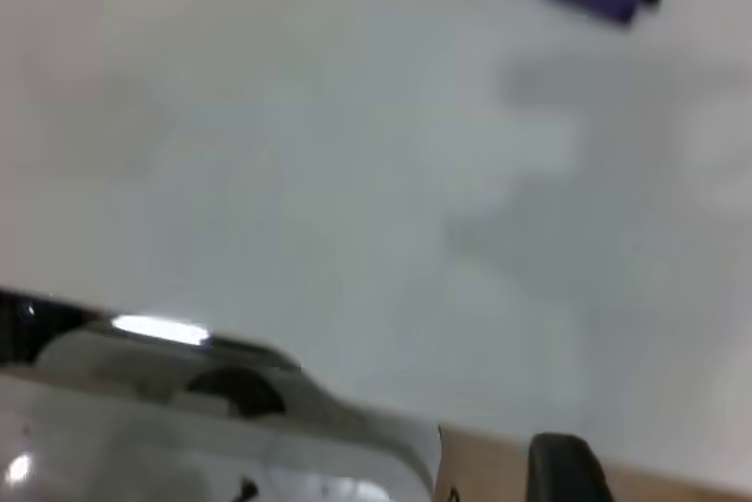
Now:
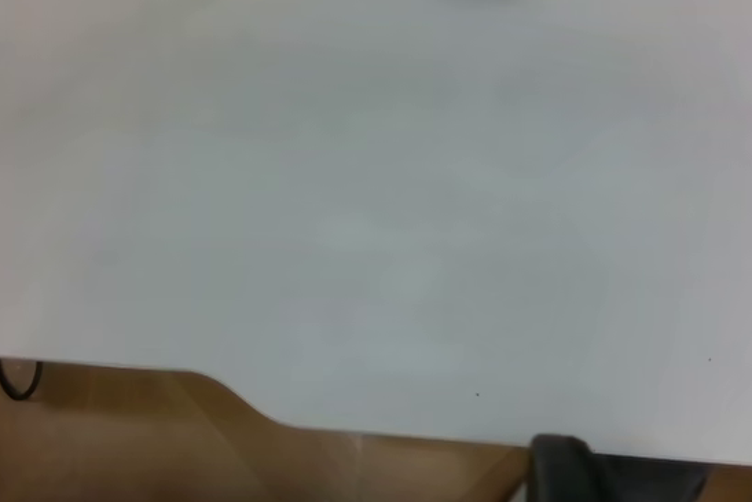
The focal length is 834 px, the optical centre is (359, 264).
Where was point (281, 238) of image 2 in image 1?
[356, 248]
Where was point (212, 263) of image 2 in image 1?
[291, 262]
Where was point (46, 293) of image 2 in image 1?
[140, 267]
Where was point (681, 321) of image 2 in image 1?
[715, 378]
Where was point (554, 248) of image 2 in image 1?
[613, 295]
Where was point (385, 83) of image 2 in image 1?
[477, 105]
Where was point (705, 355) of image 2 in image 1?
[729, 410]
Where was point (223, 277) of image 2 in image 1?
[300, 276]
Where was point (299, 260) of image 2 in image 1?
[371, 271]
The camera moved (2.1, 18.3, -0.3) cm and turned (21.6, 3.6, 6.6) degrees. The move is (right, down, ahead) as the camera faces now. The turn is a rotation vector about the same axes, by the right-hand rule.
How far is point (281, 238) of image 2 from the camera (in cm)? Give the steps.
In image 1: (356, 248)
Lens distortion: small
Without the rotation = (356, 248) rotated by (-21.6, -3.6, -6.6) degrees = (318, 579)
Disparity in y = 579 - 238 = 341 px
Pixels from centre = 579 - 264 = 315 px
Depth = (focal length · move down - pixels from centre · move ahead) / disparity = (834 · 18.3 - 315 · (-0.3)) / 341 = (15262.2 - (-94.5)) / 341 = 15356.7 / 341 = 45.0 cm
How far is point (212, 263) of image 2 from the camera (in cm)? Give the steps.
In image 1: (291, 262)
Lens distortion: small
Without the rotation = (291, 262) rotated by (-21.6, -3.6, -6.6) degrees = (250, 605)
Disparity in y = 605 - 263 = 342 px
Pixels from centre = 605 - 264 = 341 px
Depth = (focal length · move down - pixels from centre · move ahead) / disparity = (834 · 18.3 - 341 · (-0.3)) / 342 = (15262.2 - (-102.3)) / 342 = 15364.5 / 342 = 44.9 cm
